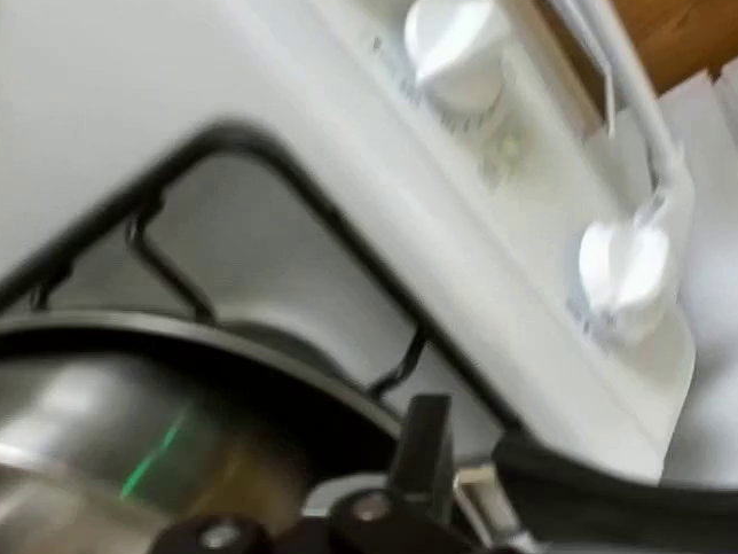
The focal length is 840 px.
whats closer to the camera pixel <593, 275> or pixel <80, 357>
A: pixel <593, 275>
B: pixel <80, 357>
B
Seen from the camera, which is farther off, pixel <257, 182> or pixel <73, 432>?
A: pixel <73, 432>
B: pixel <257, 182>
B
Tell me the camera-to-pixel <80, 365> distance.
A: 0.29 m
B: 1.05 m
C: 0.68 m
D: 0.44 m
A
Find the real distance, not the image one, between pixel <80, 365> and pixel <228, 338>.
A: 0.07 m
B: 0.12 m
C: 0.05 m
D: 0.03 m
C
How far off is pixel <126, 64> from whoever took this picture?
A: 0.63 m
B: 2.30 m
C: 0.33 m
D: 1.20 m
C
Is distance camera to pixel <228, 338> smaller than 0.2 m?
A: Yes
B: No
B
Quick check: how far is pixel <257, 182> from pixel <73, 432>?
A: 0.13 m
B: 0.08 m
A
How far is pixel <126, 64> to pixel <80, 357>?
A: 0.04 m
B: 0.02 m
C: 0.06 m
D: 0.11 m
D
